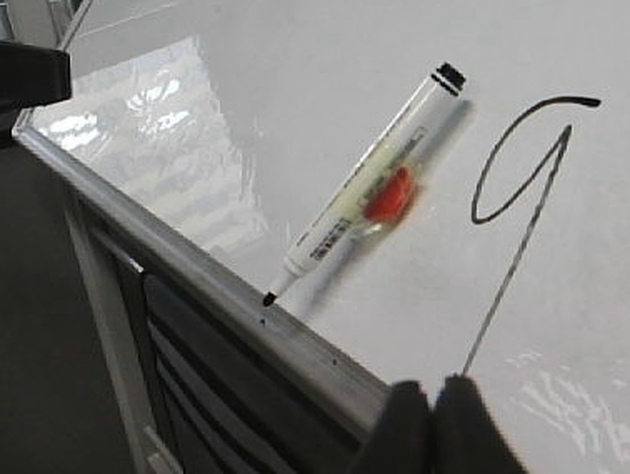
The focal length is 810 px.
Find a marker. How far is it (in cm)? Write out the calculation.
Location: (377, 187)
Opposite edges: (314, 268), (464, 78)
Size in the image = sqrt((464 - 314)**2 + (268 - 78)**2) = 242 px
Real size ~ 10.9 cm
Depth = focal length * real size / size in the image = 810 * 10.9 / 242 = 36.5 cm
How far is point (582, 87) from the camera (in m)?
0.327
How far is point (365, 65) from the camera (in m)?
0.435
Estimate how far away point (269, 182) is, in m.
0.458
